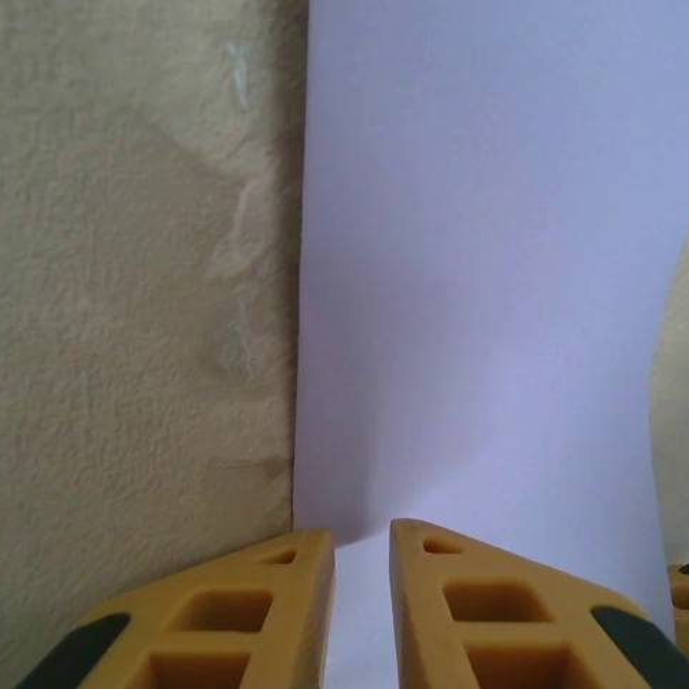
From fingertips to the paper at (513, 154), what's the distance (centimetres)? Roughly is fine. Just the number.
7
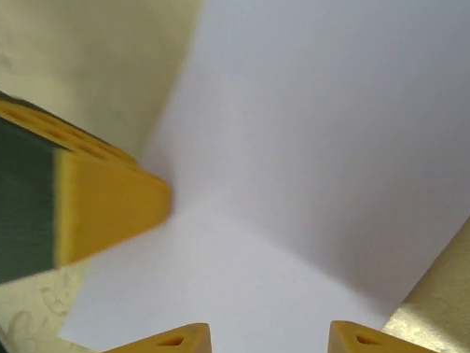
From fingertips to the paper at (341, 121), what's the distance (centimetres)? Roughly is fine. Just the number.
6
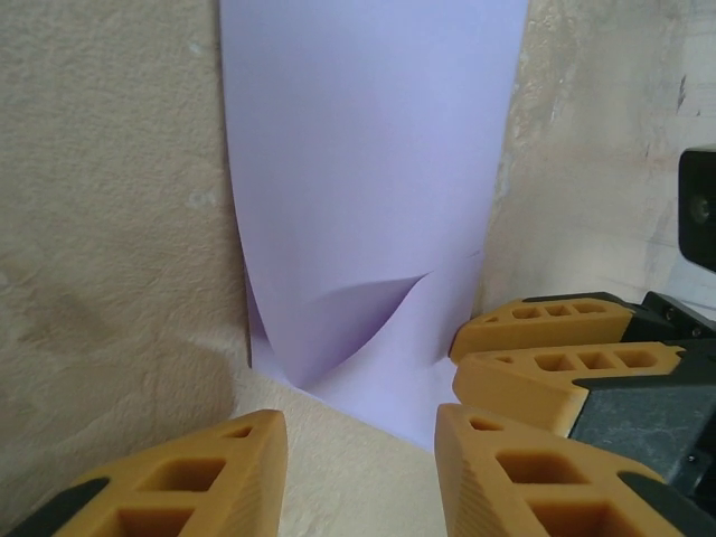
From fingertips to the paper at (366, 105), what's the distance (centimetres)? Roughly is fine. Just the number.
7
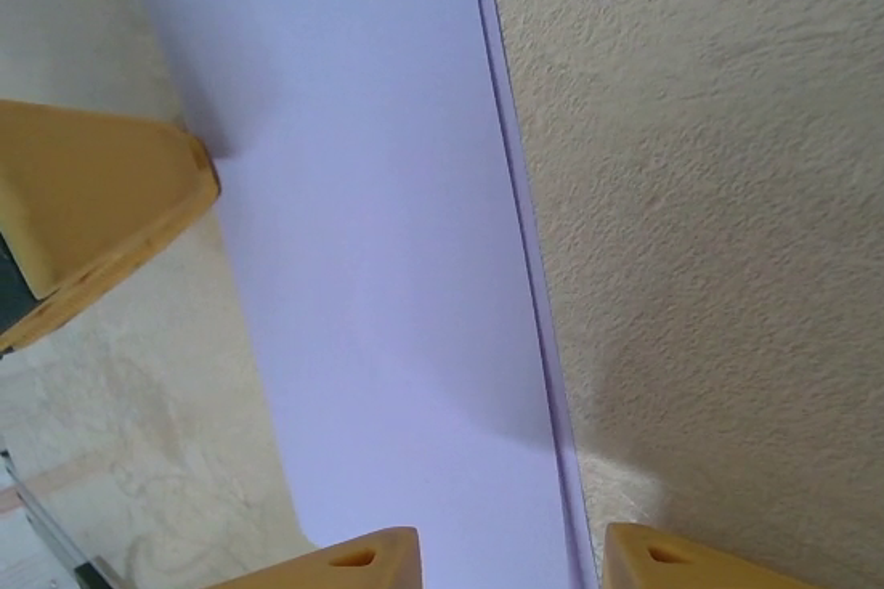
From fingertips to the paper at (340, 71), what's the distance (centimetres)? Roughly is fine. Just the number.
8
